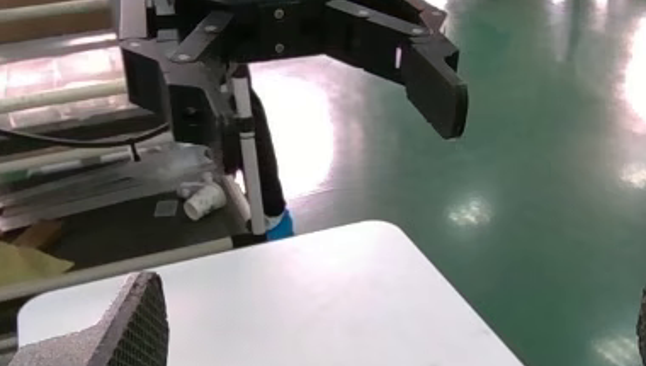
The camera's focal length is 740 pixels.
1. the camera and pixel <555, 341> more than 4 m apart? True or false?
False.
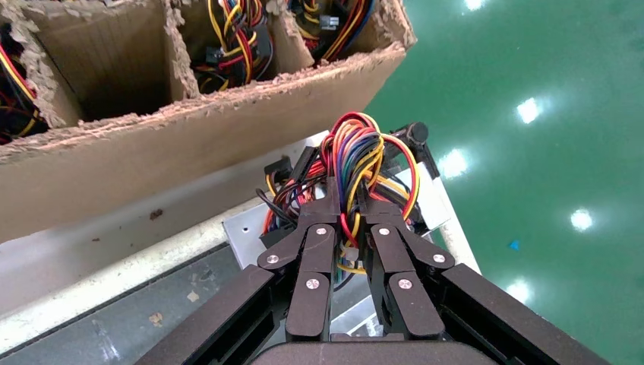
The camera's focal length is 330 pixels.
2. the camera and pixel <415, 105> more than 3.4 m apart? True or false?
False.
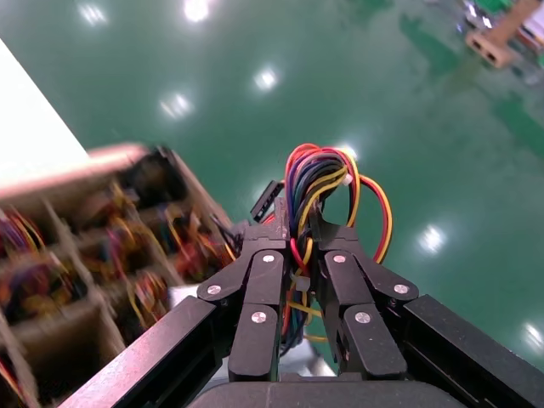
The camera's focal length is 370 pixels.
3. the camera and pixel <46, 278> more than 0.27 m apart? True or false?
True.
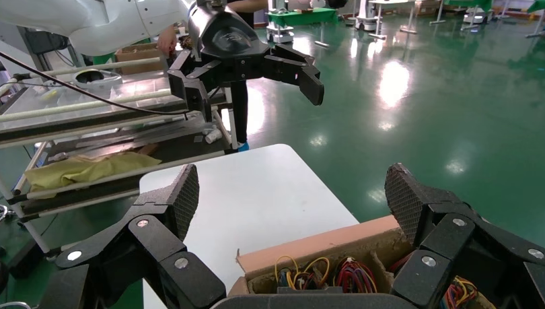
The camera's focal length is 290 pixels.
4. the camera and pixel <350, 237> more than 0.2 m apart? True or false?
True.
